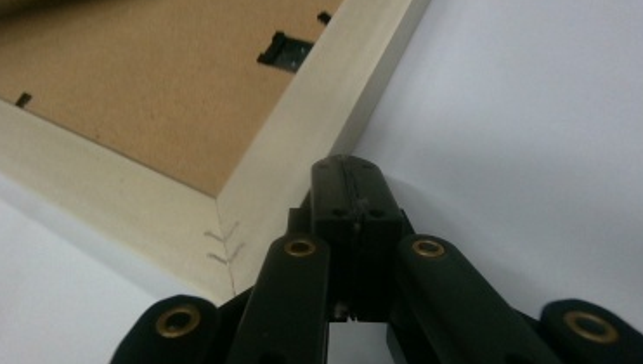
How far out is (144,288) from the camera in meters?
0.100

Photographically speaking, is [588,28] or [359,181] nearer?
[359,181]

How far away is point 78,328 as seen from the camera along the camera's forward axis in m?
0.110

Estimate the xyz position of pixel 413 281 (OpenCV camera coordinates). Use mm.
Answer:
(16, 17, 66)

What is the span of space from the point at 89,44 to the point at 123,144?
0.237 feet

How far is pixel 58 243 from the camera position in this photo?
12.4cm

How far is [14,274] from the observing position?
122 millimetres

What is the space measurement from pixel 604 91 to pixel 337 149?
8.7 centimetres

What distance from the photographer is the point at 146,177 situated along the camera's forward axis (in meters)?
0.129

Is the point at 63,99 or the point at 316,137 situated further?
the point at 63,99

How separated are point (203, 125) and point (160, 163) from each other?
0.069 feet

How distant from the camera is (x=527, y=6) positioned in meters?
0.140

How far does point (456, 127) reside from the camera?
0.398 ft

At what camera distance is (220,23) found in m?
0.166

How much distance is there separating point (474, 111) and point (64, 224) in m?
0.137

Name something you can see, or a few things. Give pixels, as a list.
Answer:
- small black hanger clip (285,49)

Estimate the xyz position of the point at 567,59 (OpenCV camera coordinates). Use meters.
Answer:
(0.081, -0.040, 0.126)

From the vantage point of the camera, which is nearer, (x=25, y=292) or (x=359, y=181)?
(x=359, y=181)
